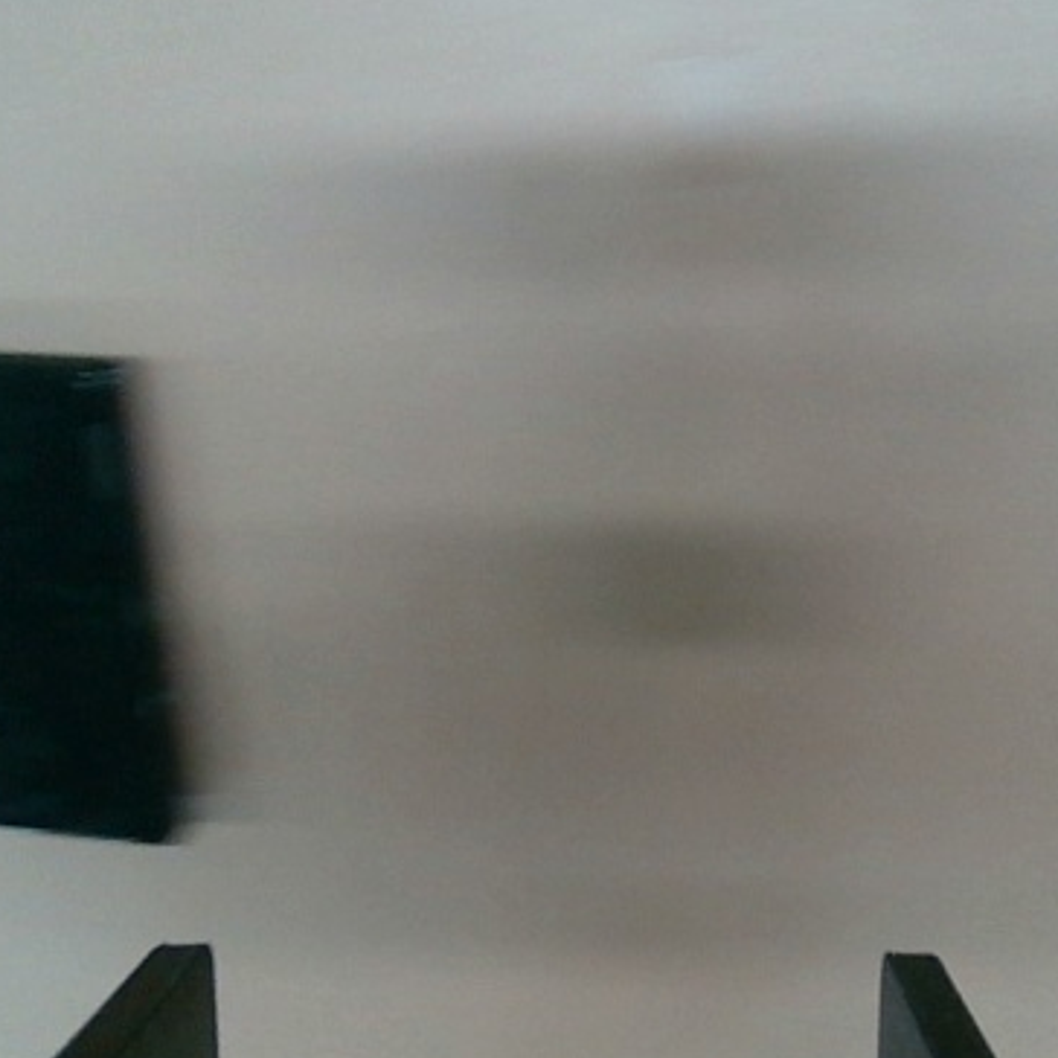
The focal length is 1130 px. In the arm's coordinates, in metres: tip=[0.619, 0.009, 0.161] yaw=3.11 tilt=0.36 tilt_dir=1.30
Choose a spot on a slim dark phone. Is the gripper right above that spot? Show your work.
Slim dark phone: pixel (15, 437)
Spot straight below the gripper: (636, 515)
Gap right in the image ≈ -0.173 m
Gap up in the image ≈ 0.026 m
Image right, in the arm's axes = (cos(yaw), sin(yaw)) = (cos(3.11), sin(3.11)) = (-1.000, 0.032)
Image up, in the arm's axes = (-sin(yaw), cos(yaw)) = (-0.032, -1.000)
Move = gap right · image right + gap up · image up = -0.173 · (-1.000, 0.032) + 0.026 · (-0.032, -1.000) = (0.172, -0.032) m
Target = tip + move = (0.619, 0.009) + (0.172, -0.032) = (0.791, -0.023) m
Distance to move = √(0.172² + (-0.032)²) = 0.175 m
Lined up (within 0.02 m)? 0.175 ≥ 0.02, so no
